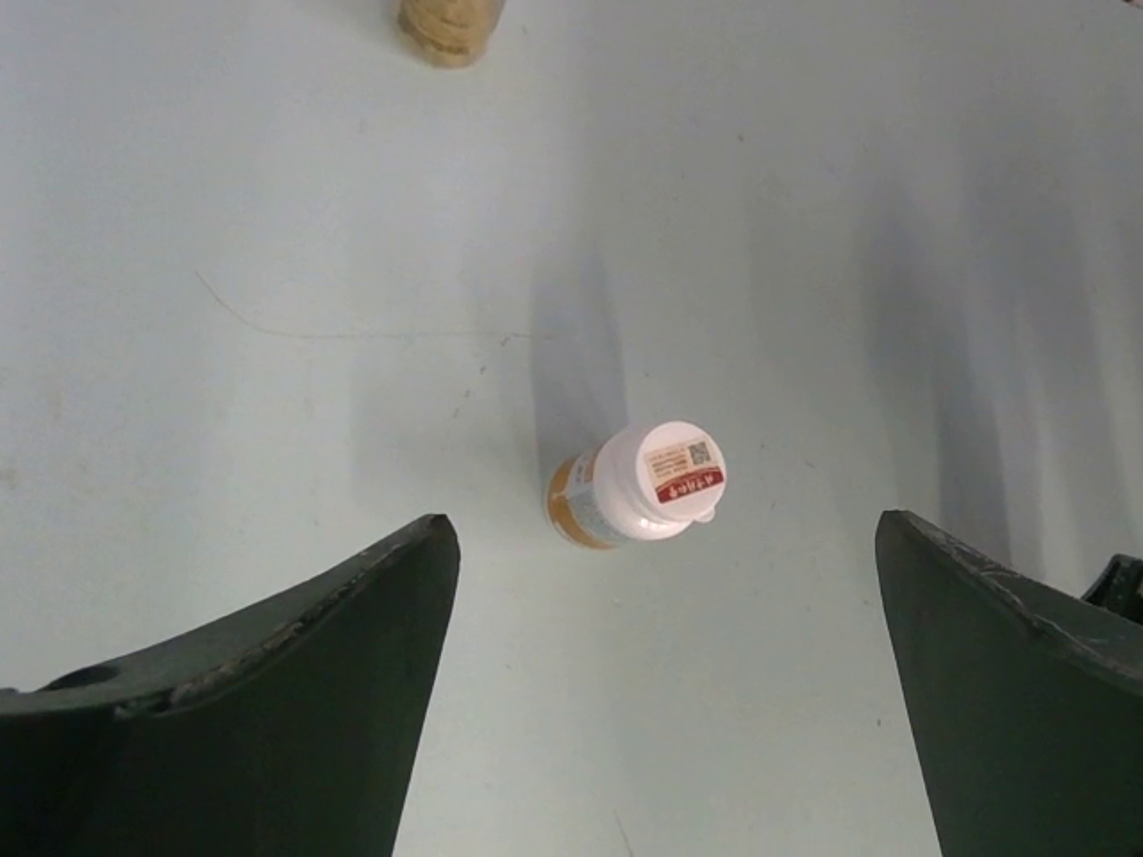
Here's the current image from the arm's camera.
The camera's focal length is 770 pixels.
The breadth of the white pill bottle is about 5 centimetres.
